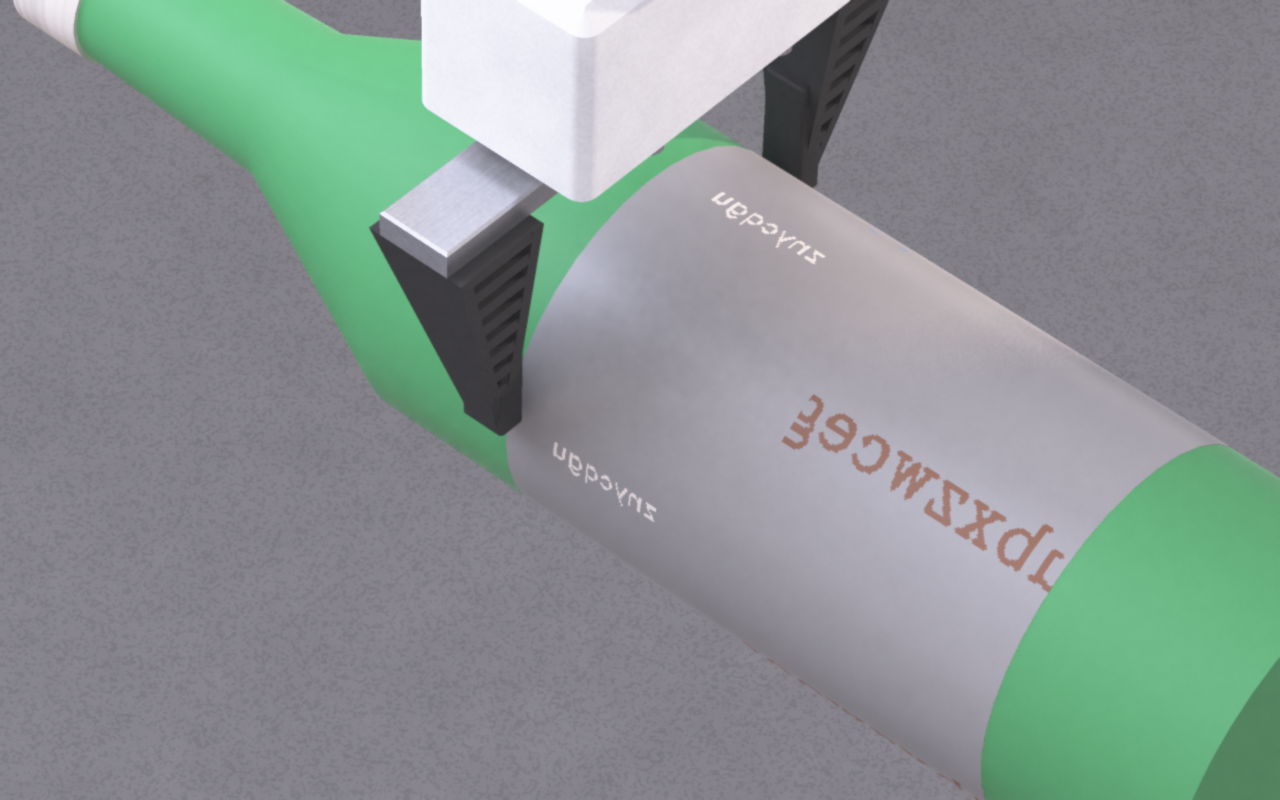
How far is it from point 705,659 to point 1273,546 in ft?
5.053

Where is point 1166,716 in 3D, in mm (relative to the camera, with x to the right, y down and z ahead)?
(88, 53, 904)

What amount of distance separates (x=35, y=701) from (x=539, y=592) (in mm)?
235

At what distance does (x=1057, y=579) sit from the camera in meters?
0.916

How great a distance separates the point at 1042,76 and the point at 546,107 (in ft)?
5.998

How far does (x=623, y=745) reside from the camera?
7.920 ft

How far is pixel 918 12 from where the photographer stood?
2750mm

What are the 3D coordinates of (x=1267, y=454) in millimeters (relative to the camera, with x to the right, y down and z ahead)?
(294, 26, 2544)

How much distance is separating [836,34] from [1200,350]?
1.628 m

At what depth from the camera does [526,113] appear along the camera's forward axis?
91.2 cm

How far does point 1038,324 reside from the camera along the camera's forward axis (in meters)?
2.599

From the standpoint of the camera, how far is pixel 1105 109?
8.869ft

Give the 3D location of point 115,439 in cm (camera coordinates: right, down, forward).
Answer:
(-24.5, 1.8, 253.5)

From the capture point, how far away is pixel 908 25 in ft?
8.999

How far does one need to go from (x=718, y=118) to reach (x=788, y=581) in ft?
5.767

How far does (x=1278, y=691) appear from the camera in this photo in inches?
35.75

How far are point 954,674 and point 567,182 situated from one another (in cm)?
10.7

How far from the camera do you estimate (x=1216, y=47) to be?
2736 mm
